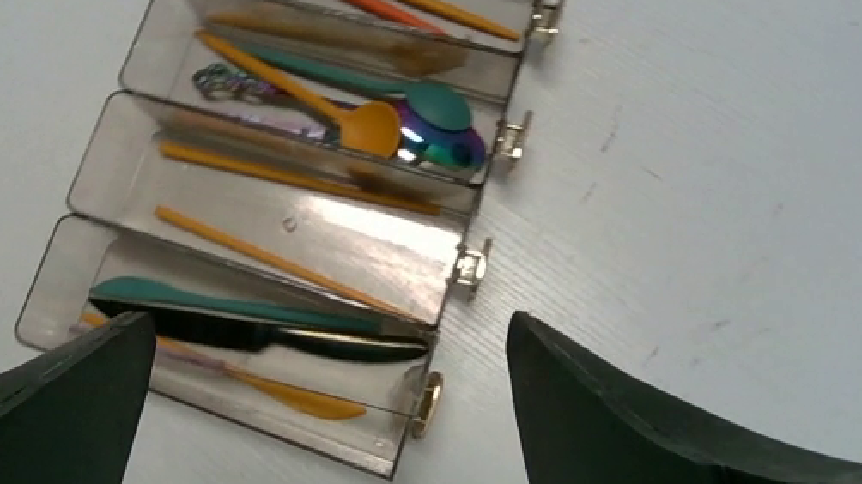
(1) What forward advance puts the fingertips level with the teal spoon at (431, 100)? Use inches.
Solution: about 10.0 inches
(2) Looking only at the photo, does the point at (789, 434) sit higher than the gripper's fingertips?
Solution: no
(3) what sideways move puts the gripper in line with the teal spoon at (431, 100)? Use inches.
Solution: 2.0 inches to the right
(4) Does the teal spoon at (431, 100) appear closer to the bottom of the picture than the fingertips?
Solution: no
